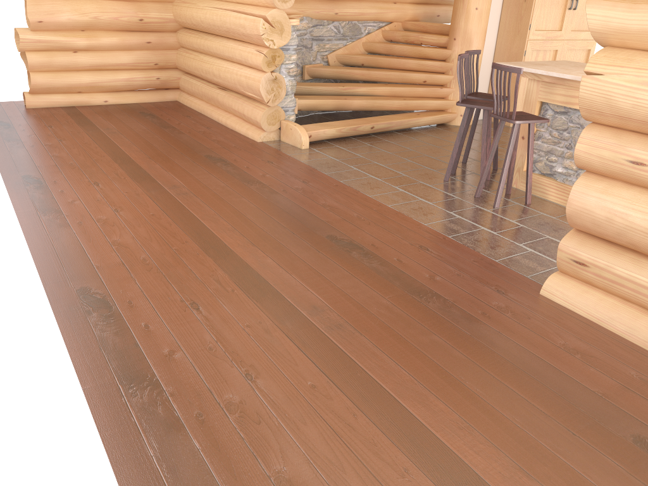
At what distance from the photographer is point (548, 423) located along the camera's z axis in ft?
8.93

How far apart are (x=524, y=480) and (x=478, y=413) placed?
16.5 inches

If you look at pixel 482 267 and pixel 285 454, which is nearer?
pixel 285 454

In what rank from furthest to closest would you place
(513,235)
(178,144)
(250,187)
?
(178,144) > (250,187) > (513,235)

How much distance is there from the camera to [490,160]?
18.3ft

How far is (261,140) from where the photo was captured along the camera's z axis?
7368 millimetres

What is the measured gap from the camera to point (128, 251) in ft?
13.8

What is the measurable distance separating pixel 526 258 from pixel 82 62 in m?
7.37

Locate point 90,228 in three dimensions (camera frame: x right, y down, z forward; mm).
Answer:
(-1899, -116, 4557)

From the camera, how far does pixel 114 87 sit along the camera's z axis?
903 centimetres

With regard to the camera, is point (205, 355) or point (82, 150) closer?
point (205, 355)

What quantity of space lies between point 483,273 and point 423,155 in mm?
3245

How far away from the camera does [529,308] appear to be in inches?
147

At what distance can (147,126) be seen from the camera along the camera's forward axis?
25.6 feet

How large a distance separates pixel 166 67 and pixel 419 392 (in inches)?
320

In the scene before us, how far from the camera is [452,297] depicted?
381 centimetres

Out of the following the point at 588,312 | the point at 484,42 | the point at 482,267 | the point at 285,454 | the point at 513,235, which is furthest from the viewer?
the point at 484,42

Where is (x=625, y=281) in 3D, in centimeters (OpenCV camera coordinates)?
(186, 24, 347)

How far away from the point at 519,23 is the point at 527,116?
395 cm

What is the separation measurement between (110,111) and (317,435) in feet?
24.3

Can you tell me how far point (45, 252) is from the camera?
4.13 meters

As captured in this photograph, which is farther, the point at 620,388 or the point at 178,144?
the point at 178,144

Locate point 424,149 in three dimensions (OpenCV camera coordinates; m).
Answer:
(1.33, -1.23, 7.42)
